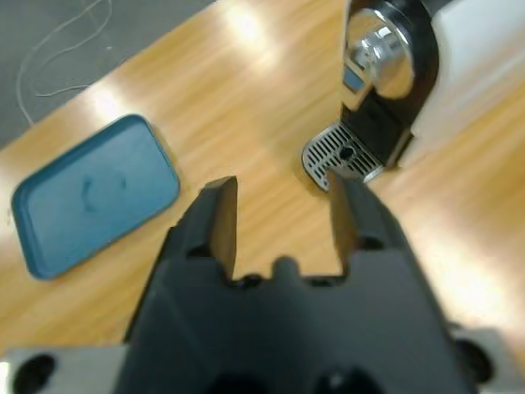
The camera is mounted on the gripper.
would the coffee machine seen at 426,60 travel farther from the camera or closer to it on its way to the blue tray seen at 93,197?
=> farther
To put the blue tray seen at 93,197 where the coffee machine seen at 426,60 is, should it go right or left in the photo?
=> right
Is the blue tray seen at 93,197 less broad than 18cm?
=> no
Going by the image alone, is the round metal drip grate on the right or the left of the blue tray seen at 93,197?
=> right
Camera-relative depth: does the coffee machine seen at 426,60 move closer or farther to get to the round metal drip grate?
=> farther
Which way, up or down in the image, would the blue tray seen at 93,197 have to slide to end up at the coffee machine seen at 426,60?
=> up
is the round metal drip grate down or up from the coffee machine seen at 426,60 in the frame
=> down
